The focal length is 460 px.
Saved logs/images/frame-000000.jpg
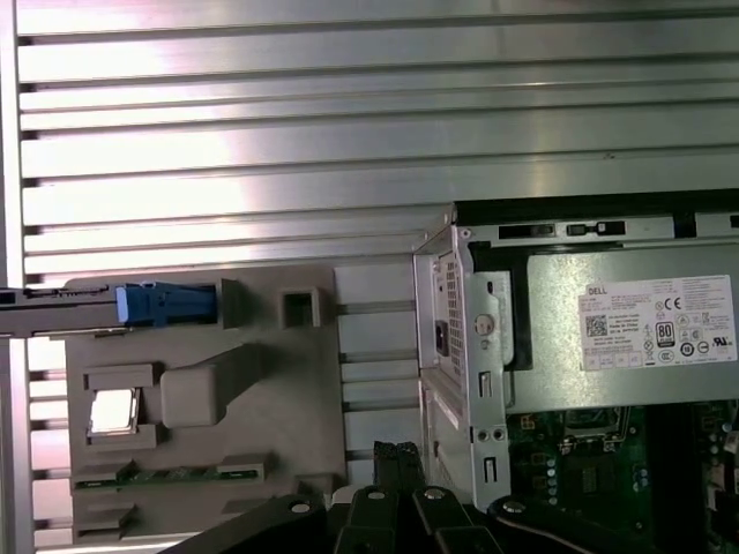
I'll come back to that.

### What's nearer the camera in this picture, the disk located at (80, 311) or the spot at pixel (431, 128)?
the disk located at (80, 311)

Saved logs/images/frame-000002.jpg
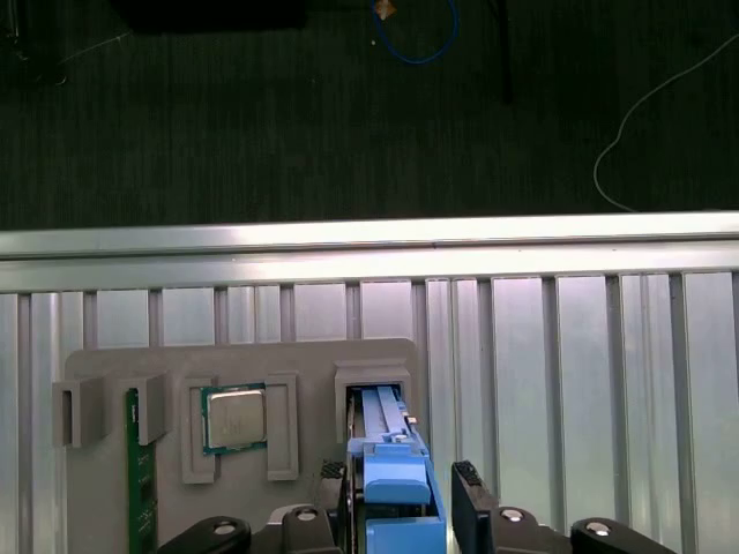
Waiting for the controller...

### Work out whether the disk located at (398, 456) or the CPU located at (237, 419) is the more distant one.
the CPU

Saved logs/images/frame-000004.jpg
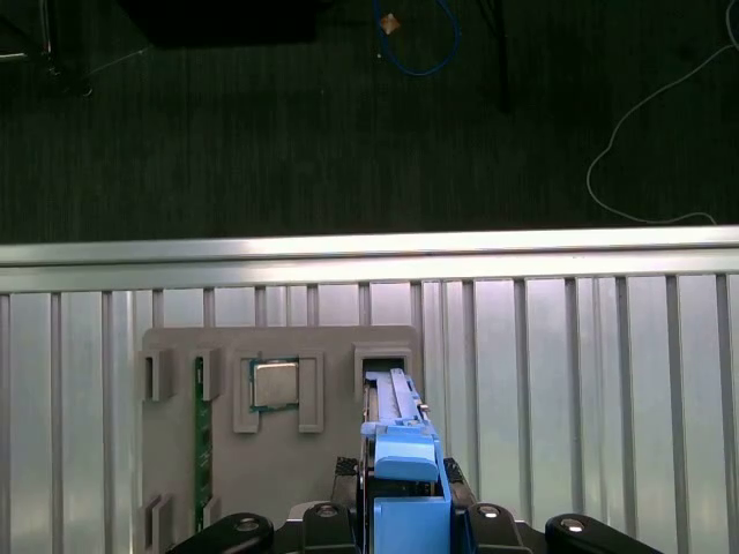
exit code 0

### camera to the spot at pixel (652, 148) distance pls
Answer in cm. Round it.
about 119 centimeters

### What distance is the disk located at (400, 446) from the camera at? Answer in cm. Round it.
about 14 centimeters

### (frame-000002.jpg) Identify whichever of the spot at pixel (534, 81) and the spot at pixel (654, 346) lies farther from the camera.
the spot at pixel (534, 81)

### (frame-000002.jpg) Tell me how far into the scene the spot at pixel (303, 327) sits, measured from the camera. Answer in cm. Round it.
about 27 centimeters

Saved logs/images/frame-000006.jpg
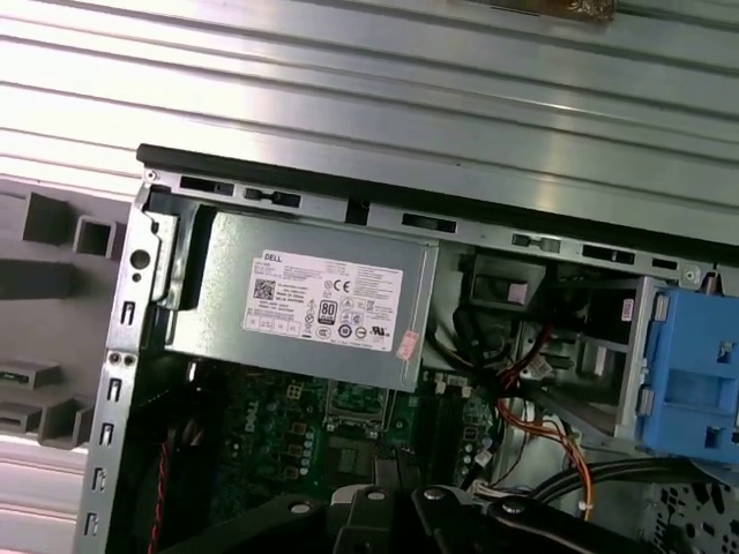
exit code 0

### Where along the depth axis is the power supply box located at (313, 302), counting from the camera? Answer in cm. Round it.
about 24 centimeters

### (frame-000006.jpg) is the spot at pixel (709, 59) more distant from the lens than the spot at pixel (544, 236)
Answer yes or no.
yes

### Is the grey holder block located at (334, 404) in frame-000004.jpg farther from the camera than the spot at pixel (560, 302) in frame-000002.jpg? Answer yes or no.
yes

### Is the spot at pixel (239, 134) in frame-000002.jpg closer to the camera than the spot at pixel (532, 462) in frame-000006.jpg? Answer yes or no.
no

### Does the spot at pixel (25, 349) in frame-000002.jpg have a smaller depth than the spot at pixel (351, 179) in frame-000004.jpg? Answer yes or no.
yes

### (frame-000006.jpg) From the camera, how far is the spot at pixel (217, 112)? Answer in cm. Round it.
about 39 centimeters

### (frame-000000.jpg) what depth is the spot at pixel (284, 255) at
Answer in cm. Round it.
about 38 centimeters

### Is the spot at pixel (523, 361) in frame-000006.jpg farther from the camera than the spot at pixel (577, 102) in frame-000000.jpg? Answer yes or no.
no

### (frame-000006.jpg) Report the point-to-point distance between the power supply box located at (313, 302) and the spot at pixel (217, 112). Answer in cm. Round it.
about 24 centimeters

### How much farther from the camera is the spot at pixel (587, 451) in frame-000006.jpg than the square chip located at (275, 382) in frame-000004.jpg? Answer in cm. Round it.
6 centimeters

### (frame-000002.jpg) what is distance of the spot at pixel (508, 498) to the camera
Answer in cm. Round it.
about 27 centimeters

